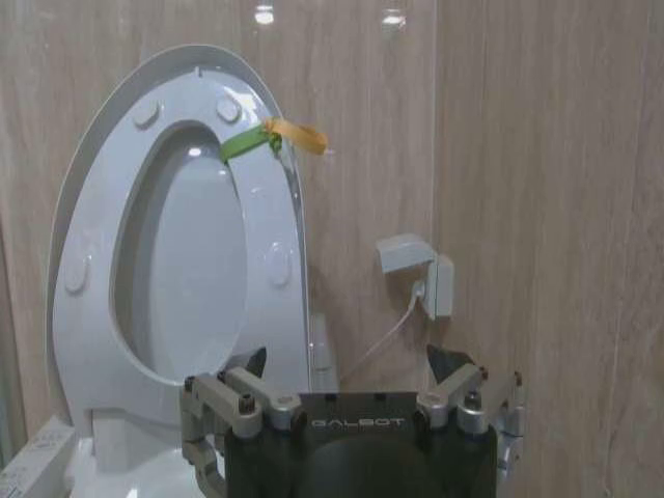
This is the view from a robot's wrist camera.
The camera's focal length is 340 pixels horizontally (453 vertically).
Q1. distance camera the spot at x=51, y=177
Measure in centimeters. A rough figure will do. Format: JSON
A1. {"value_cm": 79}

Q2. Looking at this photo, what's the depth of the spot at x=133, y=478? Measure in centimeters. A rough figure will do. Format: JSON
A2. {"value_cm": 52}

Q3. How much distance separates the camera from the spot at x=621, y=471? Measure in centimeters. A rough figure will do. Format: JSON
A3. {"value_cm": 33}

